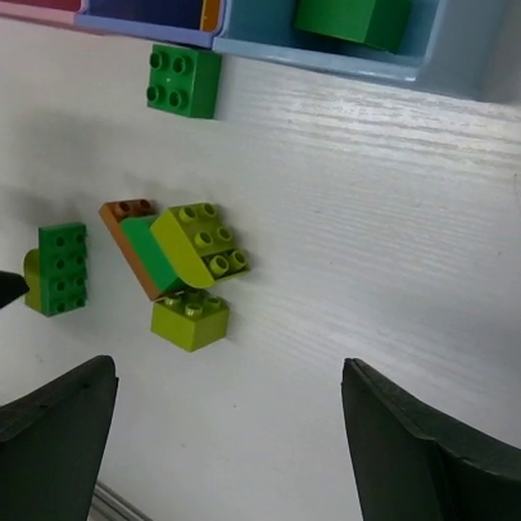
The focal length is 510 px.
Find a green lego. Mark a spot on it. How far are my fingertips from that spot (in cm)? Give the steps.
Where the fingertips would meet: pixel (226, 369), depth ≈ 14.9 cm
Green lego: pixel (185, 76), depth ≈ 25.0 cm
Forward = object depth − fingertip depth = 25.0 − 14.9 = 10.1 cm
Right of the fingertips ≈ -2.4 cm
Down from the fingertips ≈ -13.3 cm
Distance = √(forward² + right² + down²) = √(10.1² + (-2.4)² + (-13.3)²) = 16.9 cm
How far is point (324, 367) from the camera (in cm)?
26.5
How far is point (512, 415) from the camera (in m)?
0.215
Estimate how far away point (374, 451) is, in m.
0.114
